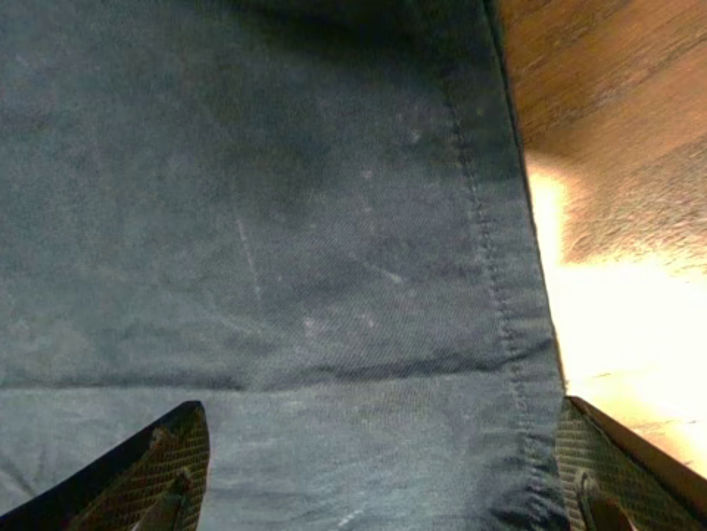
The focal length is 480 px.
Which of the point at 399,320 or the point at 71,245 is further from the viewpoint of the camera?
the point at 71,245

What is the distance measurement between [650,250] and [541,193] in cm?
2.9

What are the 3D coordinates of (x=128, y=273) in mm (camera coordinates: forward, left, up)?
(160, 73, -3)

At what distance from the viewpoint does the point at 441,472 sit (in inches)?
6.40

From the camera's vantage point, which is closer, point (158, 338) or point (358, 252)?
point (358, 252)

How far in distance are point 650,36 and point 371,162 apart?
0.063 m

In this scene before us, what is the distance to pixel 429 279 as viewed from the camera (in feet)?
0.420

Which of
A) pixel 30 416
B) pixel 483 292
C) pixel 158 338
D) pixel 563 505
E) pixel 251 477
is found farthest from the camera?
pixel 30 416

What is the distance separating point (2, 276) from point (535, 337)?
18.6 cm

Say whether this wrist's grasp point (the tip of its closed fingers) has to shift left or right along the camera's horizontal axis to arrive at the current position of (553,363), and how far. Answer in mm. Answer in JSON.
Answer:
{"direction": "right", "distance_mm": 50}

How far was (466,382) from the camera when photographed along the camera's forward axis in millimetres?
141

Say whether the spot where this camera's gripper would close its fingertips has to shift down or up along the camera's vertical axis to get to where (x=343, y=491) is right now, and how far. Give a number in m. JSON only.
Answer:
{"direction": "down", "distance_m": 0.052}

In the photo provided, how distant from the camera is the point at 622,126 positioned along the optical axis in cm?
9.7

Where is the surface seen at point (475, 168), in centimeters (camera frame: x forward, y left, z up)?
(11.0, -2.9, 2.3)

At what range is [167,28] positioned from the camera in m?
0.117

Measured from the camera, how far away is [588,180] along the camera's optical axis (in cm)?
10.4

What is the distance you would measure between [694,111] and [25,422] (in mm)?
275

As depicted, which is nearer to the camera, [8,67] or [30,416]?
[8,67]

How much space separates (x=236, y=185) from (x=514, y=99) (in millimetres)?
75

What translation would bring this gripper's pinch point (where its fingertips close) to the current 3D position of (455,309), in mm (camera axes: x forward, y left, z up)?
(35, -23, 23)

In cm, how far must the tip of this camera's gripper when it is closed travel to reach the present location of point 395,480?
8.8

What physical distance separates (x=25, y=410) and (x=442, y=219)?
21.1 centimetres

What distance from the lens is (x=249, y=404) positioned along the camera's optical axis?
174 millimetres

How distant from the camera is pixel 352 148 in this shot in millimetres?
117

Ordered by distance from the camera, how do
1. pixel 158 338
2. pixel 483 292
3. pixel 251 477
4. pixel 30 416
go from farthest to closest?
pixel 30 416
pixel 251 477
pixel 158 338
pixel 483 292

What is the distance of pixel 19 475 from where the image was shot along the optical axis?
9.80 inches

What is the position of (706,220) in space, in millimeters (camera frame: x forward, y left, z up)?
(100, -78, 10)
